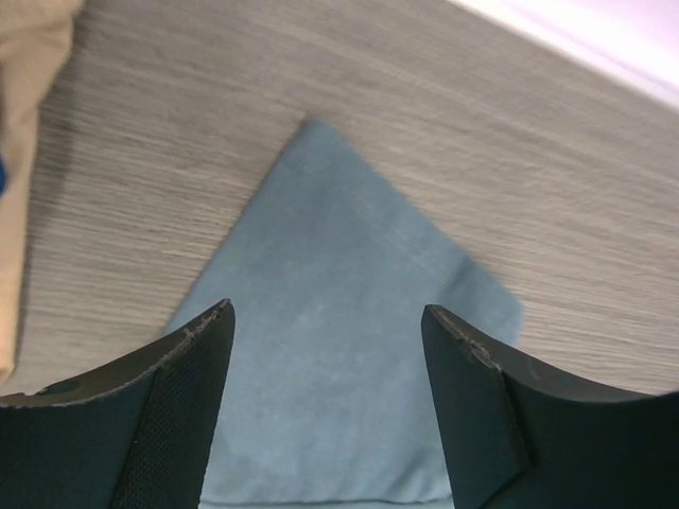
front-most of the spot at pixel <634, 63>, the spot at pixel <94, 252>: The spot at pixel <94, 252>
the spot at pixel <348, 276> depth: 214 mm
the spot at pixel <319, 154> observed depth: 198 mm
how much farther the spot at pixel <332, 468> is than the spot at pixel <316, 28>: 48 mm
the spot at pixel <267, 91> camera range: 186 mm
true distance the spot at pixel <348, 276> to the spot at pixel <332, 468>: 112 mm
